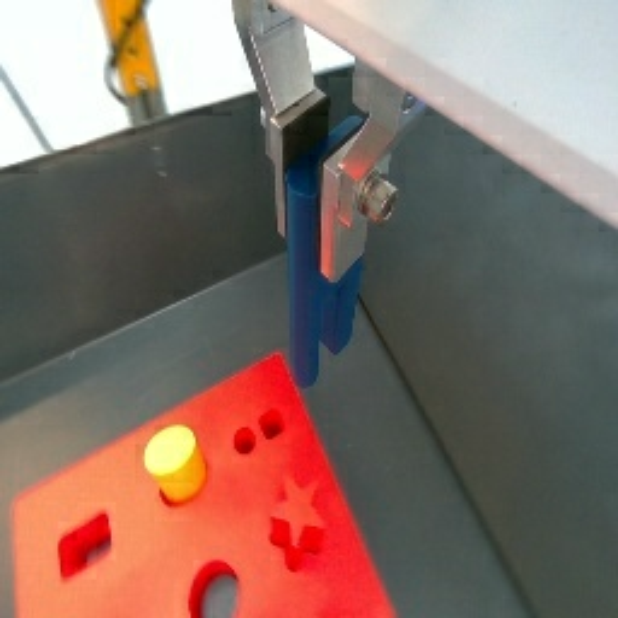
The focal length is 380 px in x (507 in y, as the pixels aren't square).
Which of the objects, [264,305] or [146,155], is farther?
[264,305]

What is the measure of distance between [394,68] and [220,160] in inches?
13.32

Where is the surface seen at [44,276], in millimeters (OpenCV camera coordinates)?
(-245, -23, 356)

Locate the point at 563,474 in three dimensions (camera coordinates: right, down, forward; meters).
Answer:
(0.211, 0.100, 0.301)

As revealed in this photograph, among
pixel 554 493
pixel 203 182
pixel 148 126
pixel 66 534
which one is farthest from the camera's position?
pixel 203 182

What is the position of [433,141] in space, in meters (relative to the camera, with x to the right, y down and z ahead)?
(0.140, -0.134, 0.399)

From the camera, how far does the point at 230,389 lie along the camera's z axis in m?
0.34

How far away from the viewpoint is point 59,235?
0.35 m

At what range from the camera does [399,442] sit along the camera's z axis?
373mm

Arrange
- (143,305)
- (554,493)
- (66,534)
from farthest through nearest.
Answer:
(143,305) → (554,493) → (66,534)

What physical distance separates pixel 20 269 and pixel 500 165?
1.484 feet

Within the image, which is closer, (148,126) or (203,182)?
(148,126)

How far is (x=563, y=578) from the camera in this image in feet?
0.97

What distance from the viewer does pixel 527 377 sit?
324 mm

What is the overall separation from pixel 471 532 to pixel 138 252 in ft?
1.25

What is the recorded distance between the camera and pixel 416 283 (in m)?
0.40

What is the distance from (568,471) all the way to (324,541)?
0.20 meters

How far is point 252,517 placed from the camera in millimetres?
289

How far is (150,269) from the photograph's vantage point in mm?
405

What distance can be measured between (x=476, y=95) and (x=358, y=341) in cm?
36.1

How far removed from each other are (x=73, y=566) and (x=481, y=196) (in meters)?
0.42

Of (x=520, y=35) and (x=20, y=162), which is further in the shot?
(x=20, y=162)

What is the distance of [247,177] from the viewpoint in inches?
16.15
